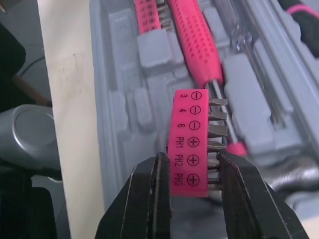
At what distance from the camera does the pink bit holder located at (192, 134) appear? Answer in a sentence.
The pink bit holder located at (192, 134) lies at roughly 10.2 centimetres from the camera.
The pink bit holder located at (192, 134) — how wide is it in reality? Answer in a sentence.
To fit around the pink bit holder located at (192, 134), the fingers should spread 1.7 centimetres.
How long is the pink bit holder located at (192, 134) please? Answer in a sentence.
The overall length of the pink bit holder located at (192, 134) works out to 4.9 centimetres.
